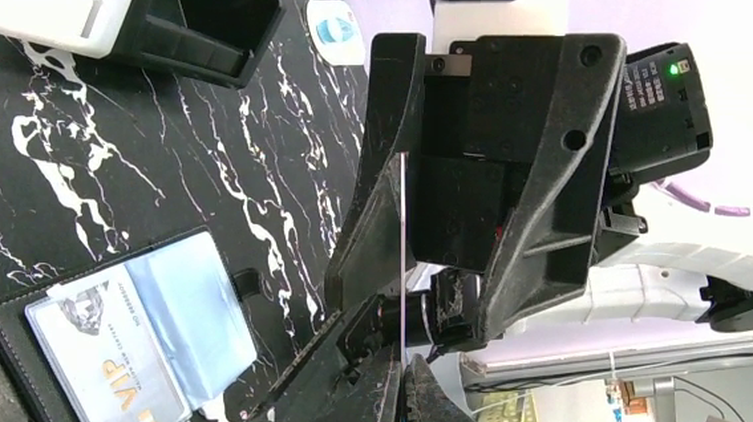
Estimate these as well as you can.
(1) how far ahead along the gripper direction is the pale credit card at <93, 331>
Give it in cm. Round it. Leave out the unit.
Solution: 6
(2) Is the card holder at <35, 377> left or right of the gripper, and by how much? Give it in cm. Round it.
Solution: left 16
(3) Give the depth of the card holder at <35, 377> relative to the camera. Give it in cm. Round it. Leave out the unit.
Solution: 23
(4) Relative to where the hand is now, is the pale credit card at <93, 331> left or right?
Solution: left
